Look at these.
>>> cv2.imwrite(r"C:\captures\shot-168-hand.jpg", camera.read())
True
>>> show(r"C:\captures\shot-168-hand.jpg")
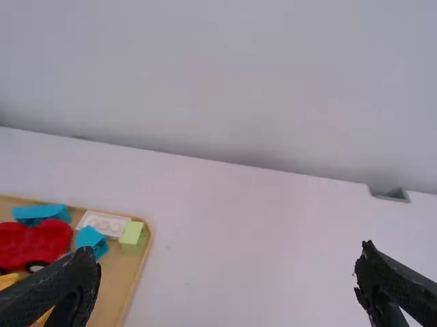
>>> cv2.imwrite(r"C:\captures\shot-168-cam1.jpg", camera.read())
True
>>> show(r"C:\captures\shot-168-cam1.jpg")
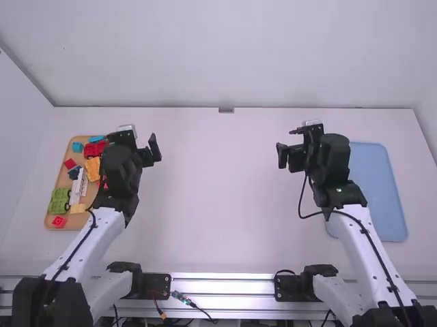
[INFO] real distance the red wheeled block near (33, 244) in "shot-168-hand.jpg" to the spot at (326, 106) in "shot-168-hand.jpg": 443 mm
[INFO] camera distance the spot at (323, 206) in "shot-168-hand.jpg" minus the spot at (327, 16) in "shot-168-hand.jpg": 93 mm
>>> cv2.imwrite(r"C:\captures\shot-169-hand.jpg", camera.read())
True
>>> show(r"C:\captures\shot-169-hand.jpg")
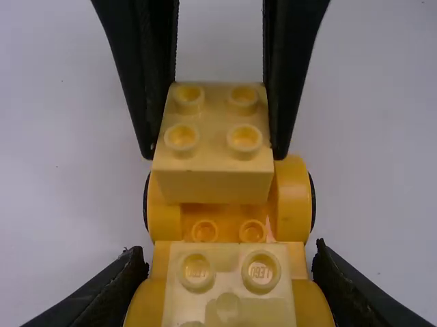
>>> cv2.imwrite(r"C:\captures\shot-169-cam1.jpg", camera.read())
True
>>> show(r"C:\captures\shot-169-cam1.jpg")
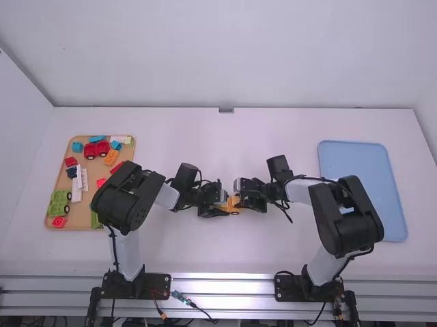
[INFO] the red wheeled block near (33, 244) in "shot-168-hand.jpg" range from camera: 316 mm
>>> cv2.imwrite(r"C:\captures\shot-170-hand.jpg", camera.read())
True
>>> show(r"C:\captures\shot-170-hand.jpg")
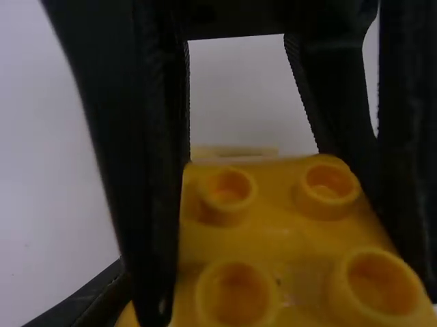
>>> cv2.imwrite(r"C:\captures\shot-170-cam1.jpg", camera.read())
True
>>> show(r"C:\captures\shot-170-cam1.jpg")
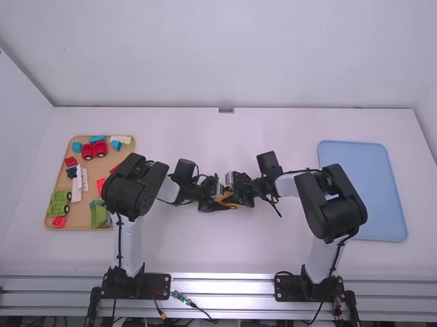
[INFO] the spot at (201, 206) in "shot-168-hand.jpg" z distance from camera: 409 mm
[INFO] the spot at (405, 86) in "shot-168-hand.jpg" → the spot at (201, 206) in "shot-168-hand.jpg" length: 346 mm
